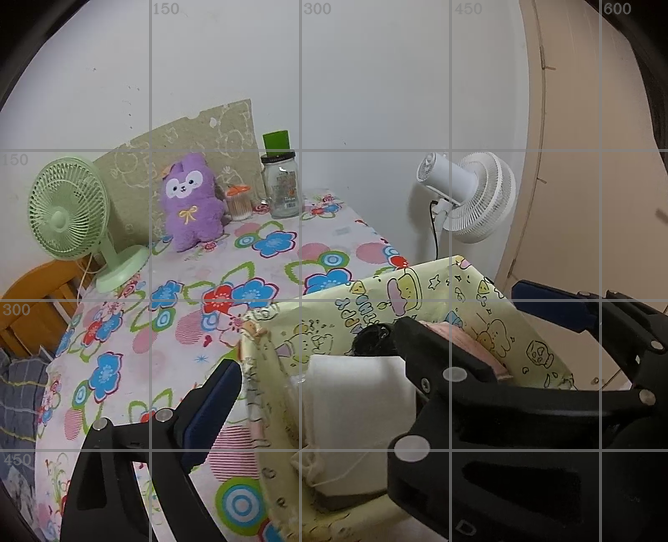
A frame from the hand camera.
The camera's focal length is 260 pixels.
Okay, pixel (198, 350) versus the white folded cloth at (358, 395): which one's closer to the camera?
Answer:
the white folded cloth at (358, 395)
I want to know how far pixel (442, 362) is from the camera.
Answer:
0.078 meters
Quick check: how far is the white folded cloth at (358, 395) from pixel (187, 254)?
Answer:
0.475 meters
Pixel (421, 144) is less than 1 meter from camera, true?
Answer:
yes
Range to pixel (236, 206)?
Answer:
0.530 meters
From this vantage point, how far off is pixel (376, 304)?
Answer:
0.208 meters
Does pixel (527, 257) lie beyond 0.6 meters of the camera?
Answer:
yes
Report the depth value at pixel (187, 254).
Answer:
0.464 meters
